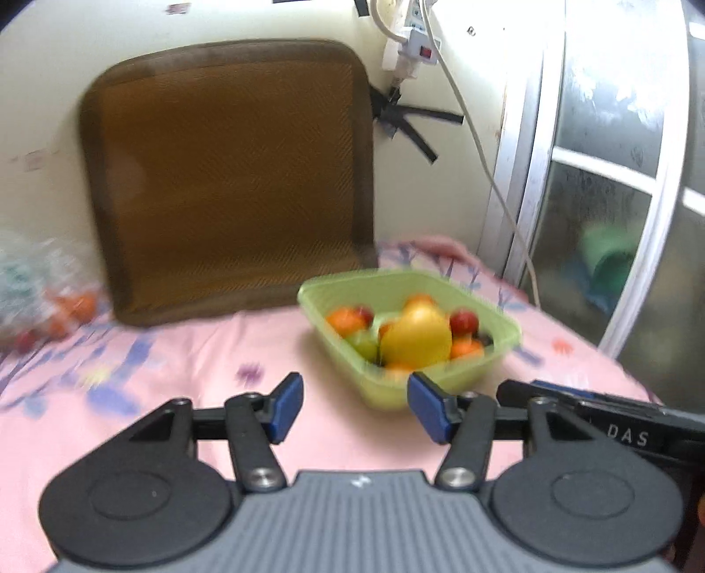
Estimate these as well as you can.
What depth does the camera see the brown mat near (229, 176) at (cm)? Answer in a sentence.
The camera is separated from the brown mat near (229, 176) by 36.4 centimeters.
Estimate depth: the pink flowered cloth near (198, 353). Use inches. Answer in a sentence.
From where the picture was taken, the pink flowered cloth near (198, 353) is about 11.3 inches away.
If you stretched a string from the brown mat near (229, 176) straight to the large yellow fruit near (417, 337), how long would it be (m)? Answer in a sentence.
The direct distance between the brown mat near (229, 176) and the large yellow fruit near (417, 337) works out to 0.299 meters.
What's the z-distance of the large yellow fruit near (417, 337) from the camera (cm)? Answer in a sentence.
From where the picture was taken, the large yellow fruit near (417, 337) is about 25.6 centimeters away.
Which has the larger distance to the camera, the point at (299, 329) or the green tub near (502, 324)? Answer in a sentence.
Of the point at (299, 329) and the green tub near (502, 324), the one sitting further away is the point at (299, 329).
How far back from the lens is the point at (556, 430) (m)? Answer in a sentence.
The distance between the lens and the point at (556, 430) is 0.080 meters.
